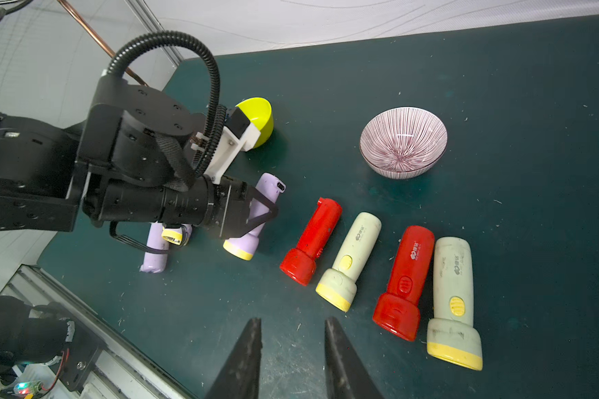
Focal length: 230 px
L/R offset from the gripper to the pale flashlight at <452, 294> (centimetres; use signs: + is right)	17.1
the pale flashlight at <452, 294> along-axis offset from the gripper tips (centimetres)	11.4
the red flashlight at <404, 280> lateral position vs fingertips (centimetres; count right as positive)	13.0
